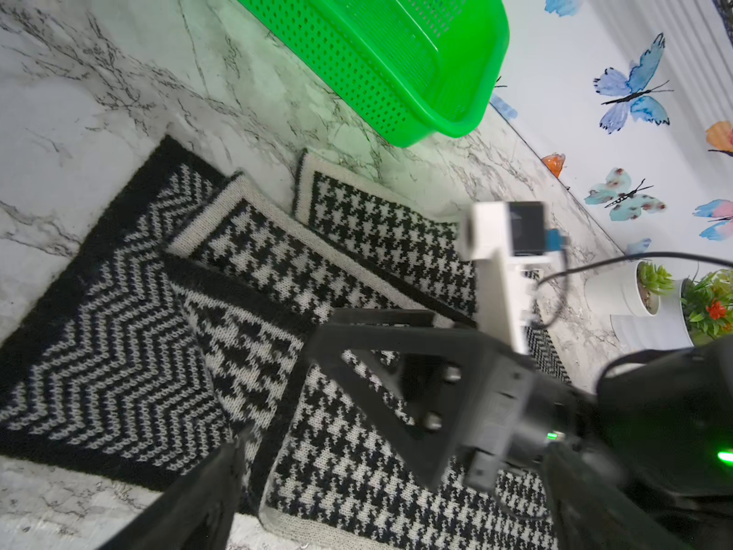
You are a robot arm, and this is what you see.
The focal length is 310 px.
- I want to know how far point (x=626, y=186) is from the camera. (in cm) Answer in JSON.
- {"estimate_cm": 57.6}
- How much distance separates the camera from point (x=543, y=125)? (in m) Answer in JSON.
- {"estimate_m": 0.550}
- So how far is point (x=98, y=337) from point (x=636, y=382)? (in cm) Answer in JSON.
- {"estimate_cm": 33.0}
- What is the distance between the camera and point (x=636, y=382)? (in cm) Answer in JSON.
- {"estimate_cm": 13.1}
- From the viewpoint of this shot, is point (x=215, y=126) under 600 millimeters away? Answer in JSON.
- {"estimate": true}
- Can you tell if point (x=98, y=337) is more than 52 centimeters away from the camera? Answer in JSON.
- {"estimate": false}
